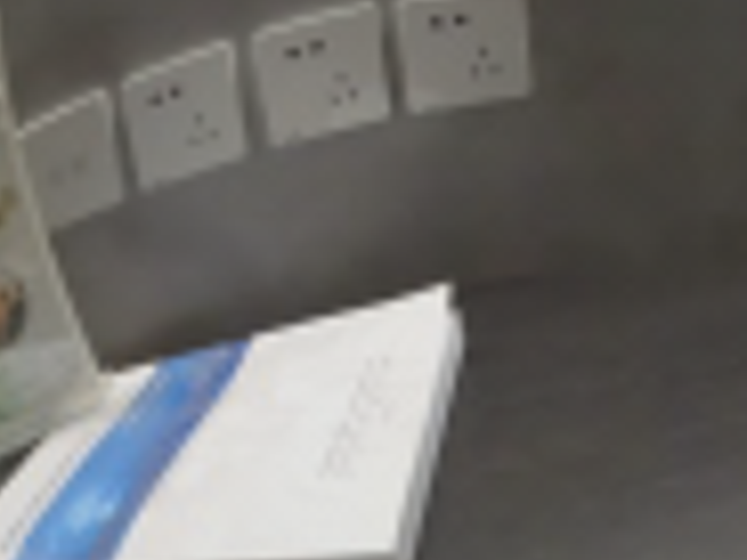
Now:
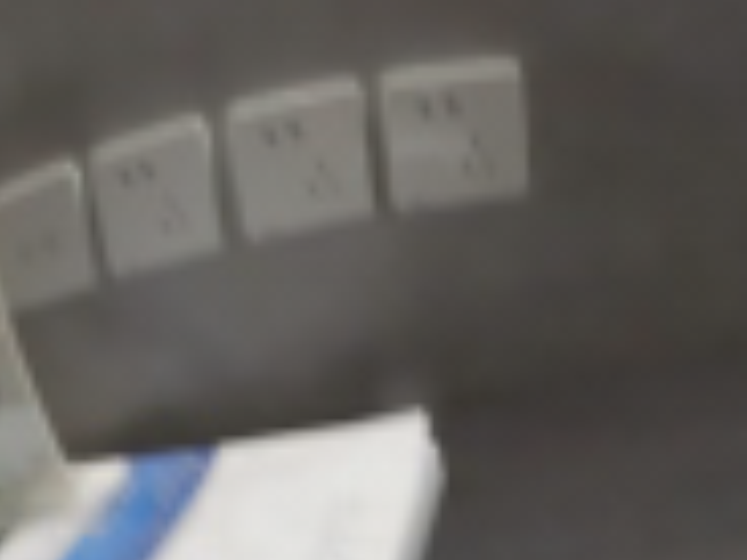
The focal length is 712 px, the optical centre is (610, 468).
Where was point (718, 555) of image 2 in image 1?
[726, 391]
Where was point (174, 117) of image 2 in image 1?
[202, 42]
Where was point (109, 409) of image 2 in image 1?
[140, 318]
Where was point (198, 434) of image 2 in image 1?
[228, 330]
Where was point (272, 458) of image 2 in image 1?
[302, 337]
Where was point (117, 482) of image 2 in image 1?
[150, 380]
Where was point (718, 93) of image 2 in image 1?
[701, 4]
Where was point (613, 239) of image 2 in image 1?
[611, 135]
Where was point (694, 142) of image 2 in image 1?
[681, 47]
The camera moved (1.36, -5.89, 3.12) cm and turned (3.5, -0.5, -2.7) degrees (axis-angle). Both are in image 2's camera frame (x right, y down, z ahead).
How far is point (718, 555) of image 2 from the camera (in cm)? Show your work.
Match in image 1: (726, 391)
Lens distortion: small
With the camera's turn undone = (726, 391) rotated by (-3.5, 0.5, 2.7) degrees = (734, 440)
Shift in y = 440 − 555 = -115 px
Pixels from centre = 440 − 468 = -28 px
Depth = (focal length × move down − pixels from centre × move ahead) ÷ shift = (712 × (-5.89) − (-28) × 3.12) ÷ (-115) = (-4193.68 − (-87.36)) ÷ (-115) = -4106.32 ÷ (-115) = 35.7 cm
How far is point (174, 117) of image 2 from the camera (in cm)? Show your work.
Match in image 1: (202, 42)
Lens distortion: too large to triangulate
Depth ≈ 34.5 cm
